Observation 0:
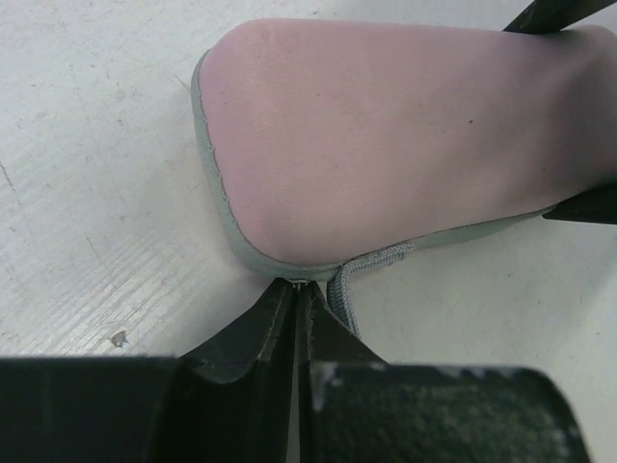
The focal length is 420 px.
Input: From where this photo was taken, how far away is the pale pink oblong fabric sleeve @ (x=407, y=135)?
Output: Roughly 4.8 inches.
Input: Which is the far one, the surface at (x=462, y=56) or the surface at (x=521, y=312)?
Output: The surface at (x=521, y=312) lies farther out.
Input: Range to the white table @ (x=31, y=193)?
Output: 5.3 inches or so.
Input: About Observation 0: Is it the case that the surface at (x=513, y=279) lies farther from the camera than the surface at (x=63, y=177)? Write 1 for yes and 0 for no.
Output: 1
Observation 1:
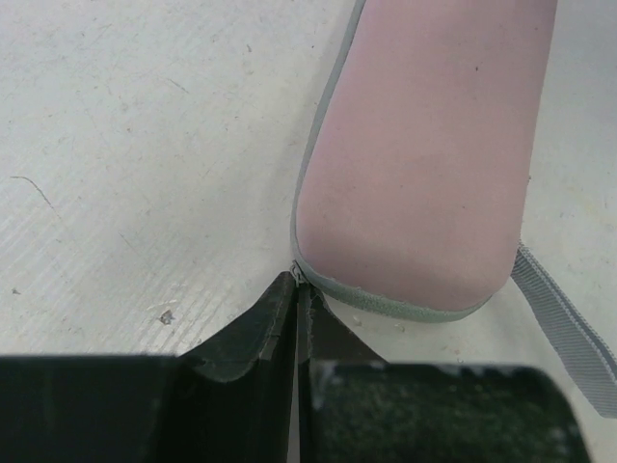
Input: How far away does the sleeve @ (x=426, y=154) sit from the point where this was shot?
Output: 5.1 inches.
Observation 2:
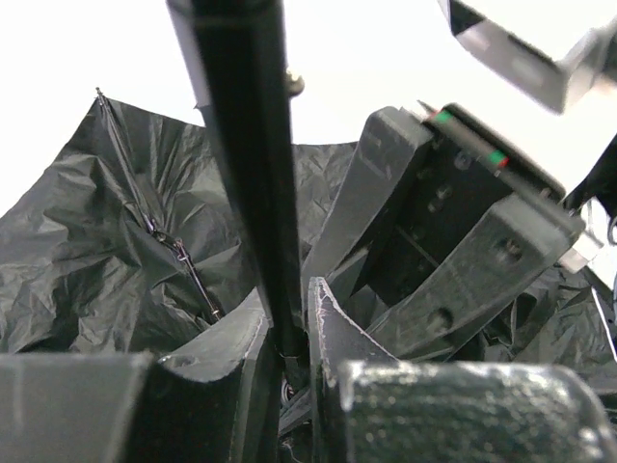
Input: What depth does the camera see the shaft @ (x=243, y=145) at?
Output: Approximately 1.9 inches.
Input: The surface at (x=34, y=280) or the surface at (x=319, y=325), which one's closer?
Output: The surface at (x=319, y=325) is closer.
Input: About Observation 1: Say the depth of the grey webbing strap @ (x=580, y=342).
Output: It's 5.8 inches away.
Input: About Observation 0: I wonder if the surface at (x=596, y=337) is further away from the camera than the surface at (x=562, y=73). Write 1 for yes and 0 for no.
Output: 1
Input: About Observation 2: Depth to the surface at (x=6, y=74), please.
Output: Roughly 17.9 inches from the viewpoint.
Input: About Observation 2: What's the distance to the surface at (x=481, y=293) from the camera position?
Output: Somewhere near 5.2 inches.
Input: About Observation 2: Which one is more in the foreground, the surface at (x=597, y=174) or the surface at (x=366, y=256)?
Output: It looks like the surface at (x=366, y=256) is nearer.
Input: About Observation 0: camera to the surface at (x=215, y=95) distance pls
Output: 4.8 inches, roughly.
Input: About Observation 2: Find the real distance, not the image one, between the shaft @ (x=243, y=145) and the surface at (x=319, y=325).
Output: approx 2.2 inches
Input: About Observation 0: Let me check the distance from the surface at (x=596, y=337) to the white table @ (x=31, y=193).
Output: approx 9.4 inches
